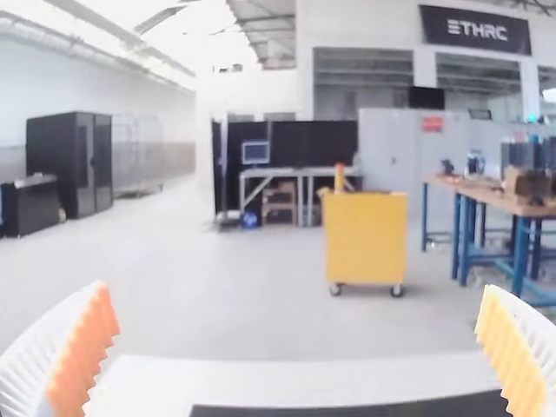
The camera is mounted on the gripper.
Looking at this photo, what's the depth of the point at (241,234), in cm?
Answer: About 655.1 centimetres
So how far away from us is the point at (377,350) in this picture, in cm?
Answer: About 292.8 centimetres
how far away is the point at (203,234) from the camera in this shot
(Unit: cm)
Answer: About 644.7 centimetres
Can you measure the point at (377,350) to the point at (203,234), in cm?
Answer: About 400.2 centimetres
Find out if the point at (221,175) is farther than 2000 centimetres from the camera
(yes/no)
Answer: No
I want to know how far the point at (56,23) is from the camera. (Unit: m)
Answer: About 6.306 metres
